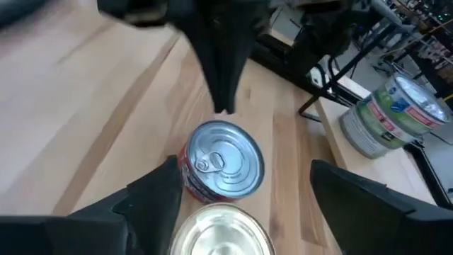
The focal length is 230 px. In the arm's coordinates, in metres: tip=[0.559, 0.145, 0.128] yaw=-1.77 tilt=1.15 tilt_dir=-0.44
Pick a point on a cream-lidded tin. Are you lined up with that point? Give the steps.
Cream-lidded tin: pixel (220, 230)
Going straight down, the gripper lands at: (190, 224)
Offset right in the image ≈ 0.025 m
Offset up in the image ≈ 0.000 m
Image right, in the arm's axes = (cos(yaw), sin(yaw)) = (cos(-1.77), sin(-1.77)) = (-0.198, -0.980)
Image up, in the arm's axes = (-sin(yaw), cos(yaw)) = (0.980, -0.198)
Move = offset right · image right + offset up · image up = 0.025 · (-0.198, -0.980) + 0.000 · (0.980, -0.198) = (-0.005, -0.025) m
New position = tip + move = (0.559, 0.145) + (-0.005, -0.025) = (0.554, 0.120) m
Distance to move = √((-0.005)² + (-0.025)²) = 0.025 m
Lined up (within 0.02 m)? 0.025 ≥ 0.02, so no
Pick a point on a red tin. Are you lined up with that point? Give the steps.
Red tin: pixel (223, 164)
Going straight down, the gripper lands at: (190, 224)
Offset right in the image ≈ 0.027 m
Offset up in the image ≈ 0.062 m
Image right, in the arm's axes = (cos(yaw), sin(yaw)) = (cos(-1.77), sin(-1.77)) = (-0.198, -0.980)
Image up, in the arm's axes = (-sin(yaw), cos(yaw)) = (0.980, -0.198)
Move = offset right · image right + offset up · image up = 0.027 · (-0.198, -0.980) + 0.062 · (0.980, -0.198) = (0.055, -0.039) m
New position = tip + move = (0.559, 0.145) + (0.055, -0.039) = (0.614, 0.106) m
Distance to move = √(0.055² + (-0.039)²) = 0.067 m
Lined up (within 0.02 m)? 0.067 ≥ 0.02, so no
